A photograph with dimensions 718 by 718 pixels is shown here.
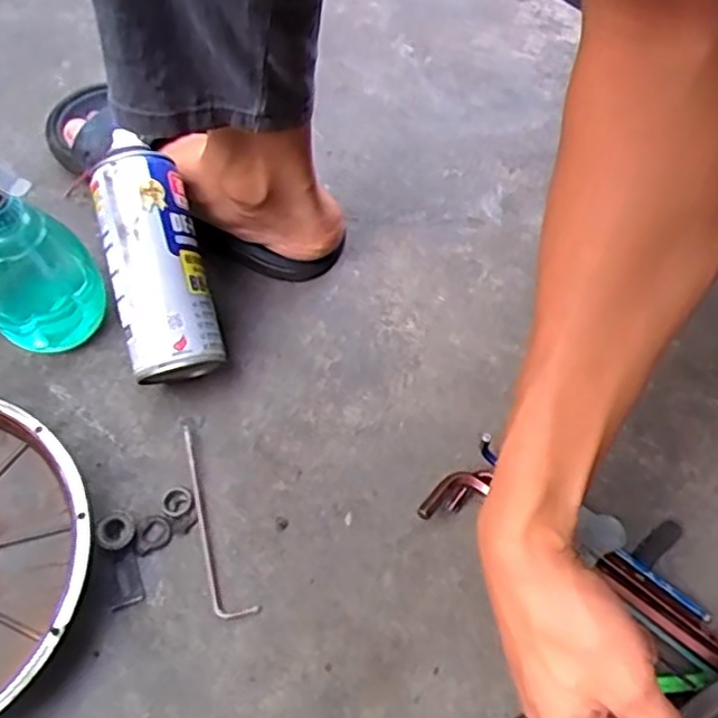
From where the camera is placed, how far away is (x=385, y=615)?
478mm

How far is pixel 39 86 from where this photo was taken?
625 millimetres

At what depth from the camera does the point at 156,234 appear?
489 millimetres

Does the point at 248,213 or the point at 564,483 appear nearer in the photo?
the point at 564,483

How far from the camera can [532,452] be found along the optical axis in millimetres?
327

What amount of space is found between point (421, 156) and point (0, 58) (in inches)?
14.50

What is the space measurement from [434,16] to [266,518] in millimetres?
538

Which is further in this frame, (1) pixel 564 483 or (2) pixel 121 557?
(2) pixel 121 557

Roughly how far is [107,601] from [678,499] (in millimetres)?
403

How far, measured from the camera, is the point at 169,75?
0.39 m

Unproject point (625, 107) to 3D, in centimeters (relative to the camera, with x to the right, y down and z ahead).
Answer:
(11.2, -10.5, 30.1)

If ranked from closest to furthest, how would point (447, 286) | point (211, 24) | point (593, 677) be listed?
point (593, 677) → point (211, 24) → point (447, 286)

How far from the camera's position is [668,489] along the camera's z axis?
1.721ft

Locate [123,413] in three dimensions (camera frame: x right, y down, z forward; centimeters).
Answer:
(-17.3, 4.0, 52.7)

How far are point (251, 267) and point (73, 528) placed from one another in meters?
0.24

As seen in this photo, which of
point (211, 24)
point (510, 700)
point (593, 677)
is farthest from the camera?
point (510, 700)

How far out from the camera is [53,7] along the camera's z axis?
2.201 feet

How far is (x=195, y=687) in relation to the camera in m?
0.45

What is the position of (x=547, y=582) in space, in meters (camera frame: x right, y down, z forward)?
(0.084, 0.099, 0.320)

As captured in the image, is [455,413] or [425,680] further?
[455,413]

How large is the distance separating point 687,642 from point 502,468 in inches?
8.55

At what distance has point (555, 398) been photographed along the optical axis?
1.069 ft

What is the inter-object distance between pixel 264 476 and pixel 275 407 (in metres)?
0.05
